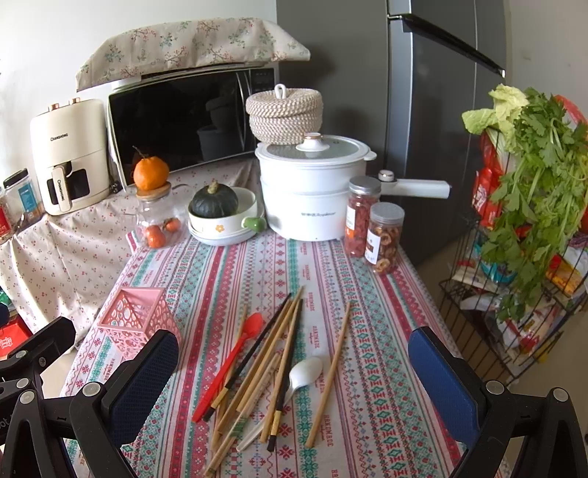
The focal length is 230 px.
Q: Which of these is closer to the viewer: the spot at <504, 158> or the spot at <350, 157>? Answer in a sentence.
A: Comparing the spot at <504, 158> with the spot at <350, 157>, the nearer to the camera is the spot at <504, 158>.
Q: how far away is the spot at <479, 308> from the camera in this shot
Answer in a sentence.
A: The spot at <479, 308> appears at a camera distance of 471 mm.
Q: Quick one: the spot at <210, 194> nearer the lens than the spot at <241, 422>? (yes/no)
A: No
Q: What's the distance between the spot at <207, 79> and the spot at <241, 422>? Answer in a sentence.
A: The segment joining the spot at <207, 79> and the spot at <241, 422> has a length of 723 mm.
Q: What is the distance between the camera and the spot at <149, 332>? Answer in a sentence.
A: In this image, the depth of the spot at <149, 332> is roughly 276 mm.
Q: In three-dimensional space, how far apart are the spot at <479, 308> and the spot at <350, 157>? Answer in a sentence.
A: From the spot at <479, 308> to the spot at <350, 157> it is 414 mm.
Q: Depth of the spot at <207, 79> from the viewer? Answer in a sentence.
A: The image puts the spot at <207, 79> at a depth of 572 mm.
